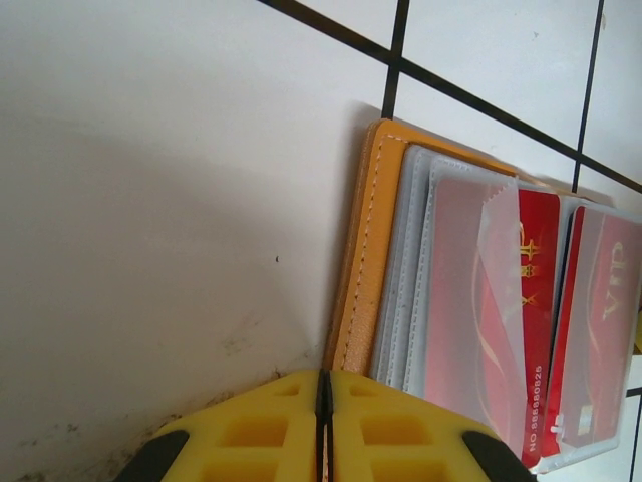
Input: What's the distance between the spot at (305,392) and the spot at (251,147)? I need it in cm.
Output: roughly 5.1 cm
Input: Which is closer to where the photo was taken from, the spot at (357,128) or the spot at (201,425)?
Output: the spot at (201,425)
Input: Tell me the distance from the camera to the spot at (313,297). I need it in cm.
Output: roughly 9.3 cm
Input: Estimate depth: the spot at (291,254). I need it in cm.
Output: roughly 8.9 cm
